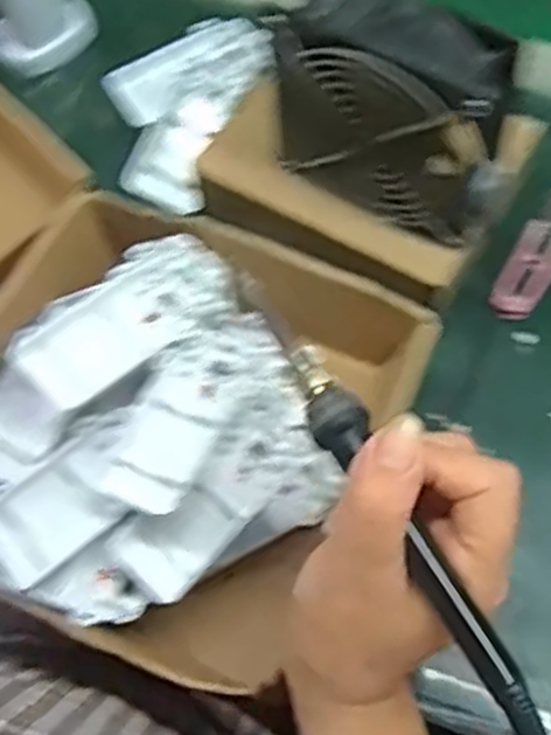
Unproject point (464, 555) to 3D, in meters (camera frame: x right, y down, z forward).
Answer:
(0.064, 0.064, 0.313)

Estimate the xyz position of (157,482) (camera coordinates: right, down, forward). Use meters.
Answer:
(-0.055, 0.053, 0.427)

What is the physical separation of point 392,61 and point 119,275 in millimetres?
171

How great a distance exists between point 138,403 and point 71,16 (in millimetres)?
320

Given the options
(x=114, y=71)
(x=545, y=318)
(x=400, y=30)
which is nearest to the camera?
(x=400, y=30)

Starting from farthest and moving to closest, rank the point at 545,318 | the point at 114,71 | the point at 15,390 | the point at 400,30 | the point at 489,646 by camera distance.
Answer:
the point at 114,71, the point at 545,318, the point at 15,390, the point at 400,30, the point at 489,646

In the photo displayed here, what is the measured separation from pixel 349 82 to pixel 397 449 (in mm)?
208

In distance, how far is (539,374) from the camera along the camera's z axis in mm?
525

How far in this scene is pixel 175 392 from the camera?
1.480ft

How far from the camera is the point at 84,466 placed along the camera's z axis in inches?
17.52

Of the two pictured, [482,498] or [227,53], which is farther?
[227,53]

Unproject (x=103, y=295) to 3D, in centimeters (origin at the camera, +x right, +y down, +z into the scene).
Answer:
(-8.7, -3.7, 46.8)

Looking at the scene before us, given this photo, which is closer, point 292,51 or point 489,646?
point 489,646

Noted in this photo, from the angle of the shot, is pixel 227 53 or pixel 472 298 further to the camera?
pixel 227 53

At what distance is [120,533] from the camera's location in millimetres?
440

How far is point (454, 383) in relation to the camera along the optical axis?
1.727 feet

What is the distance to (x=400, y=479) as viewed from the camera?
0.989 ft

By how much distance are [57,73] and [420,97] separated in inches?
12.46

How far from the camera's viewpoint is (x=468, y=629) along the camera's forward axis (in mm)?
306

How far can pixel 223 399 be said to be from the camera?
453mm

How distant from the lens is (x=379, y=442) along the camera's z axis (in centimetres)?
30.7

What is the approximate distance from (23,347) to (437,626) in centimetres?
24.2

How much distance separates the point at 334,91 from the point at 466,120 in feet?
0.238
